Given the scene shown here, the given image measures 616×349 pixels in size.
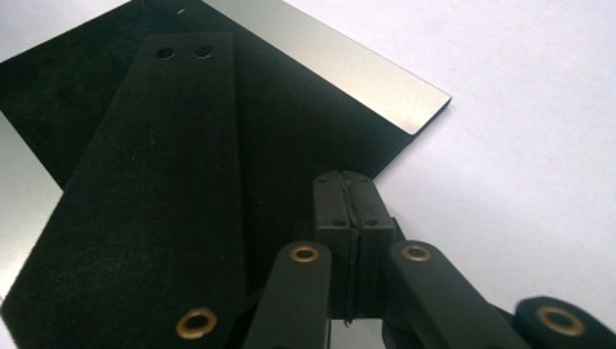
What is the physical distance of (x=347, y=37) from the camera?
6.40 inches

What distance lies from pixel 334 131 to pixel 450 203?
0.048 metres

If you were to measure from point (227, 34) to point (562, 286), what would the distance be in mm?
167

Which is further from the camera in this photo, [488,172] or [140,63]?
[140,63]

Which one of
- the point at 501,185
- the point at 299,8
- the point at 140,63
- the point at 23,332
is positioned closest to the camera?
the point at 23,332

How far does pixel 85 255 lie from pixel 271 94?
82 millimetres

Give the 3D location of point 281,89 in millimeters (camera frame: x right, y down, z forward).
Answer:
(-11, -34, 134)

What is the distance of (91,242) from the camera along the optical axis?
0.088m

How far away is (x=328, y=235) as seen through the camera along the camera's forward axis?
0.075 metres

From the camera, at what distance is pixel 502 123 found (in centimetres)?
13.4

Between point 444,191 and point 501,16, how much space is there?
0.374 ft

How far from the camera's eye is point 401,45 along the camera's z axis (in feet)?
0.524

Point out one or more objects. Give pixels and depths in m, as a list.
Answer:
- easel stand (150, 182): 0.097 m

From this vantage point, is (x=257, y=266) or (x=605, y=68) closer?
(x=257, y=266)

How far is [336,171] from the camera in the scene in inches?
4.00

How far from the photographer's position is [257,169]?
0.344 feet

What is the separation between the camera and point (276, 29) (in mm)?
166

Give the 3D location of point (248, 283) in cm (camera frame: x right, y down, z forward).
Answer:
(-1.5, 2.8, 8.5)
